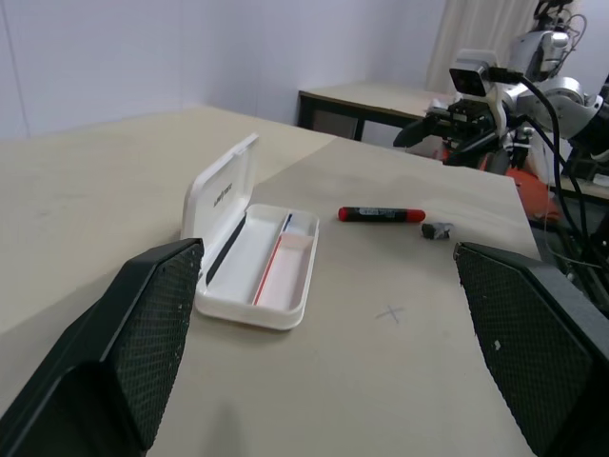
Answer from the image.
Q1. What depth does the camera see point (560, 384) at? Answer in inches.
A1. Estimated at 2.5 in.

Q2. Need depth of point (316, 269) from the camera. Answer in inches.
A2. The depth is 13.5 in.

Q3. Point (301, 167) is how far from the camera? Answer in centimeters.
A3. 60.8 cm from the camera.

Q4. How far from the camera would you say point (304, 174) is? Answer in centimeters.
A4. Its depth is about 58.1 cm.

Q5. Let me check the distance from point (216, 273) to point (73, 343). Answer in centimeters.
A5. Around 26.3 cm, point to point.

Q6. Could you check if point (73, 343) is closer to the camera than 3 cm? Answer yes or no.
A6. no

